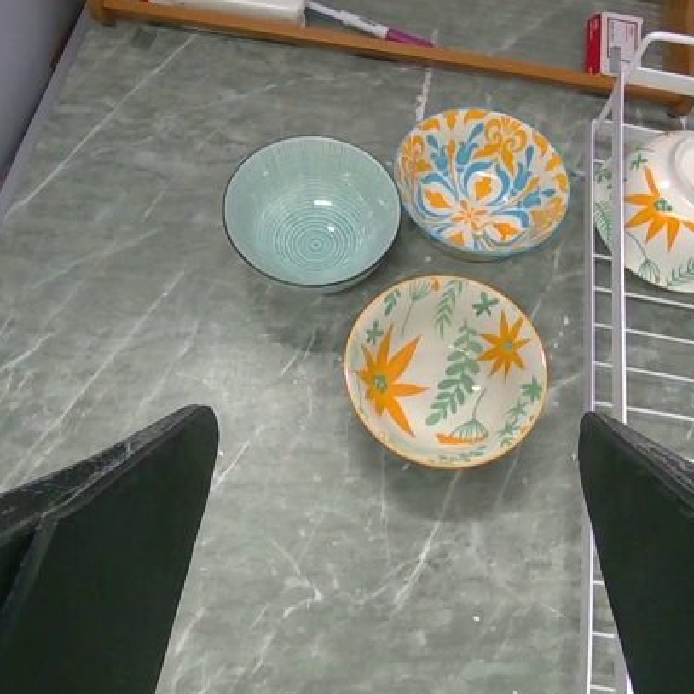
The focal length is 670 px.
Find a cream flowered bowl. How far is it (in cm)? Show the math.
Location: (445, 360)
Edges: (345, 372), (546, 372)
Span in pixels = 546 − 345 = 201 px
Actual span ≈ 12.0 cm
Depth = focal length × actual span / span in pixels = 670 × 12.0 / 201 = 40.0 cm
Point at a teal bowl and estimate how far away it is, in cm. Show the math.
Location: (312, 213)
Edges: (237, 167), (385, 256)
Span in pixels = √((385 − 237)² + (256 − 167)²) = 173 px
Actual span ≈ 11.1 cm
Depth = focal length × actual span / span in pixels = 670 × 11.1 / 173 = 43.0 cm
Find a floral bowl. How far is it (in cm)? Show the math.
Location: (483, 185)
Edges: (429, 234), (534, 129)
Span in pixels = √((534 − 429)² + (234 − 129)²) = 148 px
Actual span ≈ 10.5 cm
Depth = focal length × actual span / span in pixels = 670 × 10.5 / 148 = 47.5 cm
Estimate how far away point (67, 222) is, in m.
0.464
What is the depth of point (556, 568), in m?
0.407
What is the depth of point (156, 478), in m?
0.115
